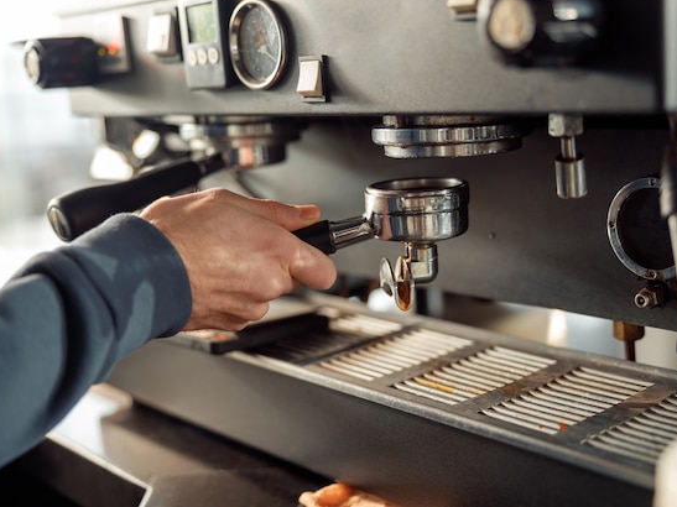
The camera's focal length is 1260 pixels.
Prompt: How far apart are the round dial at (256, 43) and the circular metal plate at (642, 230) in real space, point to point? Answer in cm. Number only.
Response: 31.5

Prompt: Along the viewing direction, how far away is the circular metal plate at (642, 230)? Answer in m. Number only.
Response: 0.910

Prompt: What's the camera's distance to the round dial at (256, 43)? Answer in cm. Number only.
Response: 93.5

